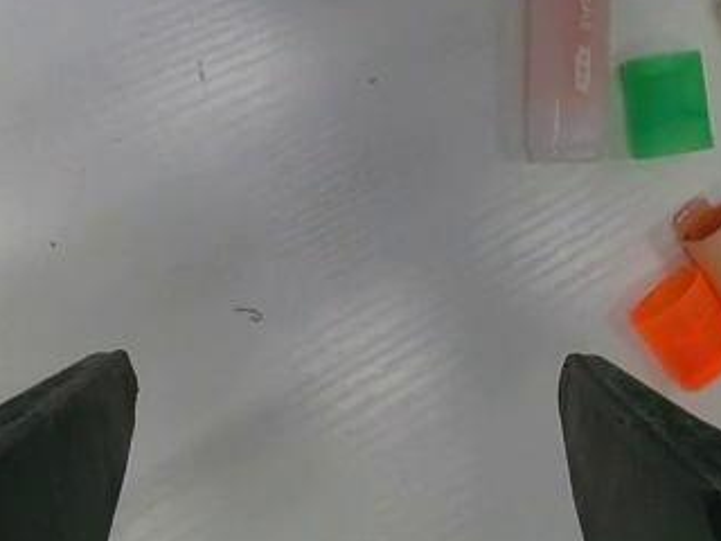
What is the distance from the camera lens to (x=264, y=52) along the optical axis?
0.236 m

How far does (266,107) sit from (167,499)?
108 mm

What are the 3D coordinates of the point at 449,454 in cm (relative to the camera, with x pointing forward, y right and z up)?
(26.1, 2.6, -5.4)

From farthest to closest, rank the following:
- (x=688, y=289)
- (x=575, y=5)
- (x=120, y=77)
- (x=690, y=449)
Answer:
1. (x=688, y=289)
2. (x=575, y=5)
3. (x=120, y=77)
4. (x=690, y=449)

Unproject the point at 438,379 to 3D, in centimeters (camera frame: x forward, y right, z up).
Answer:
(25.8, 2.3, -3.2)

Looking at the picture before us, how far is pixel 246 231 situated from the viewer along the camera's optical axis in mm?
238

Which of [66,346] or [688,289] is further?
[688,289]

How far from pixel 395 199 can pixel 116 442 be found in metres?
0.126

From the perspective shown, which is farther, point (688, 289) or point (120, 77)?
point (688, 289)

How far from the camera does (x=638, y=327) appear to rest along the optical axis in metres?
0.271

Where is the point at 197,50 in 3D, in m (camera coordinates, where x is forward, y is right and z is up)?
(0.231, -0.043, 0.057)

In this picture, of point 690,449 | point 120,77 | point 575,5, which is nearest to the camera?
point 690,449

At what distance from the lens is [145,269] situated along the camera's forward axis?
0.759 feet

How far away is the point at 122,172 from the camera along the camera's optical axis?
22.8 centimetres

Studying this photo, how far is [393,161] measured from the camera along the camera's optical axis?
0.249m

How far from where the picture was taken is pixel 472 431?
10.32 inches

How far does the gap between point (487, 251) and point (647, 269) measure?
56 mm

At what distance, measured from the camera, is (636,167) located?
27.2cm

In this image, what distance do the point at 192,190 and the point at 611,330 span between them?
0.443 ft

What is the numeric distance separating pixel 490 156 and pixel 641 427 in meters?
0.161

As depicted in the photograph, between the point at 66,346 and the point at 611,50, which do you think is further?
the point at 611,50

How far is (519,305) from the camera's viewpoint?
26.4 cm

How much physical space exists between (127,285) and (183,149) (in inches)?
1.50
